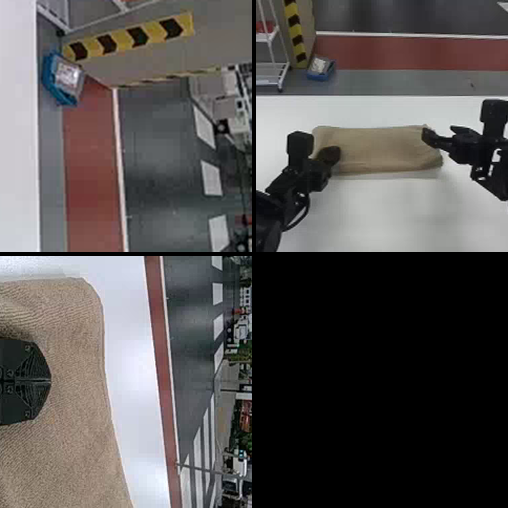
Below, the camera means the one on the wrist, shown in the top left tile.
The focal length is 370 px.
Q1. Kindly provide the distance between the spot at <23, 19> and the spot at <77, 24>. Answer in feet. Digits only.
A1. 6.1

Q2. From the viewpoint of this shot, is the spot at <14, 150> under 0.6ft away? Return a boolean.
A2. False

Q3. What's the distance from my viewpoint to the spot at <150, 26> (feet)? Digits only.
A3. 6.9

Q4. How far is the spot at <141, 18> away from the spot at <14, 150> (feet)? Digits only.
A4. 6.0

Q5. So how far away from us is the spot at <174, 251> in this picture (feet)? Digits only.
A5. 14.0

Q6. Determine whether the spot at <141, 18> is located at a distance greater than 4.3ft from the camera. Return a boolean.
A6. True

